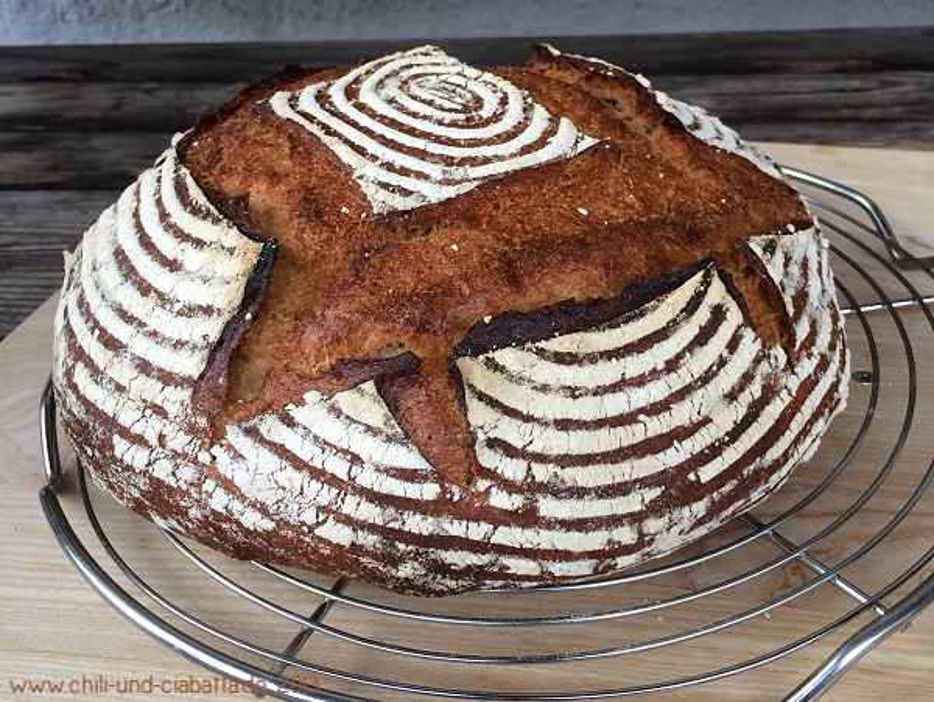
Query: How long do you think the loaf of bread seen at [452, 327] is?
Result: 240 mm
Query: How far back from the lens is the loaf of bread seen at [452, 327]?
Result: 458 mm
